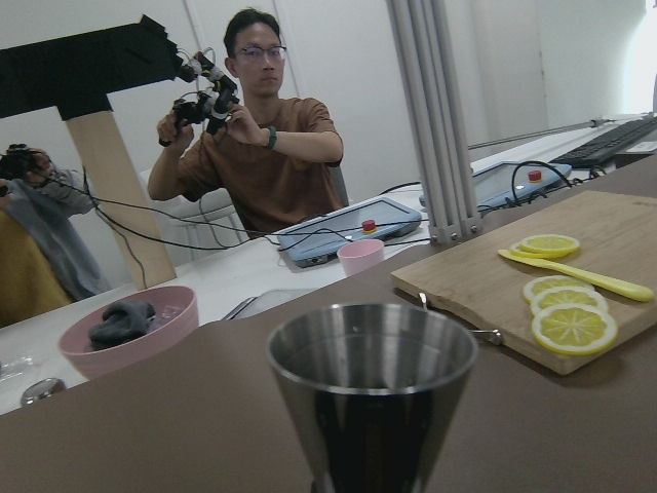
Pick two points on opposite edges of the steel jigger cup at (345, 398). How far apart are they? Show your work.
Actual span ≈ 6.7 cm
Edges: (283, 398), (459, 398)
Span in the image = 459 - 283 = 176 px
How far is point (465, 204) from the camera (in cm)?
62.9
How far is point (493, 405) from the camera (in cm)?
34.1
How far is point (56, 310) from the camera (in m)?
1.10
